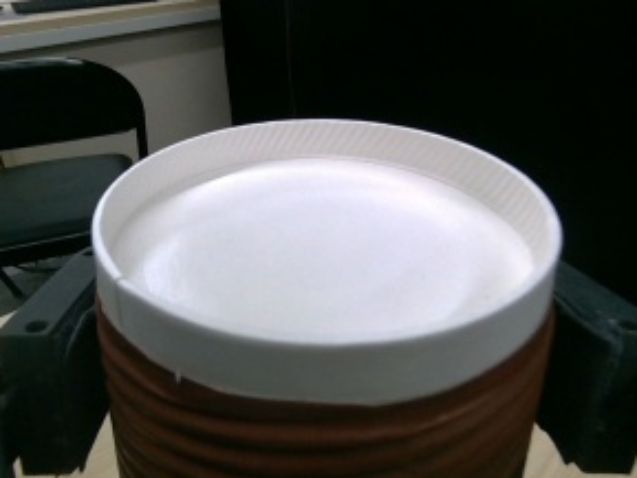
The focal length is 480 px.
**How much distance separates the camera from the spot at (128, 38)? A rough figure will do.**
about 140 cm

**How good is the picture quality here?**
The image is a bit soft and grainy, with a bright area in the middle and a very dark background at the upper right.

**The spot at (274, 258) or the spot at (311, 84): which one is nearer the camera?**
the spot at (274, 258)

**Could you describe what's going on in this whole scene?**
A round, cup-like object with a white rim and top and a ridged reddish-brown side fills the middle of the view, with a dark gripper jaw on each side of it. Behind it on the left are a black chair and part of a light-coloured desk or counter, while the right side of the background is almost entirely black.

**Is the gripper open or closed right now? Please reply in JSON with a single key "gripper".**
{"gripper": "open"}

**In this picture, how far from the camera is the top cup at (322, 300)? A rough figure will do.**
about 7 cm

